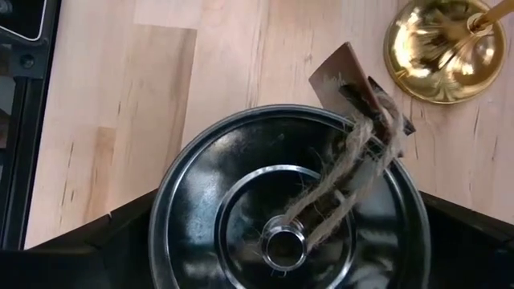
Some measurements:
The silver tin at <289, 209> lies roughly three centimetres from the fingertips.
